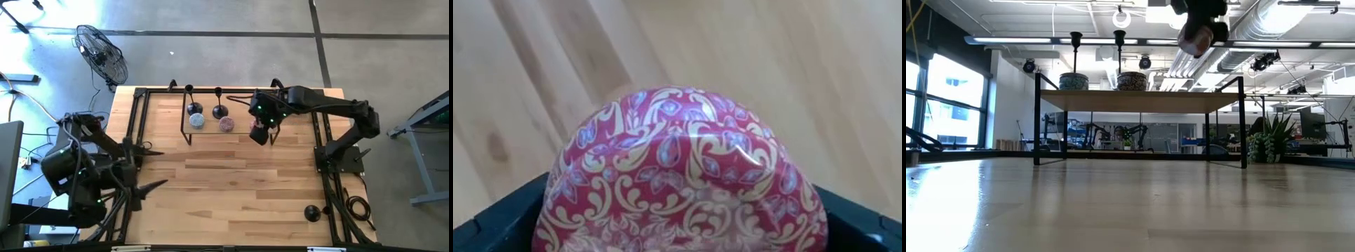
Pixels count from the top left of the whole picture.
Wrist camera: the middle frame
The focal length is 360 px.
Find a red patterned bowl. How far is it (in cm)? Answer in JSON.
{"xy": [680, 206], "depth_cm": 6.9}
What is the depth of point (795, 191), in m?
0.07
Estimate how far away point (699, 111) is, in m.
0.07
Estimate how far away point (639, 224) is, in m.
0.07
